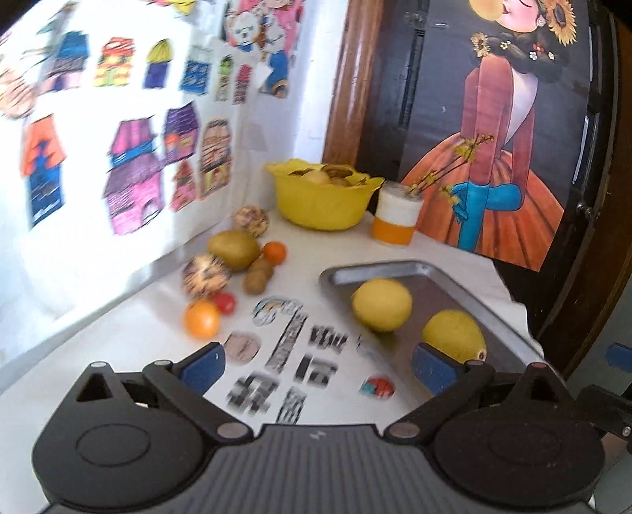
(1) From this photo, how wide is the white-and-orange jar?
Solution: 7.9 cm
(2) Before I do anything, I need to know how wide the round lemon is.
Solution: 6.0 cm
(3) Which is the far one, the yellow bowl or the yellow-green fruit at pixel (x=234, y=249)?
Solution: the yellow bowl
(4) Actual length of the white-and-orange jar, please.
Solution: 11.1 cm
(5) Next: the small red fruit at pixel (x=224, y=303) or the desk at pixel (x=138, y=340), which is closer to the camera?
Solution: the desk
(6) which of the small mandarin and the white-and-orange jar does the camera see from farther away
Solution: the white-and-orange jar
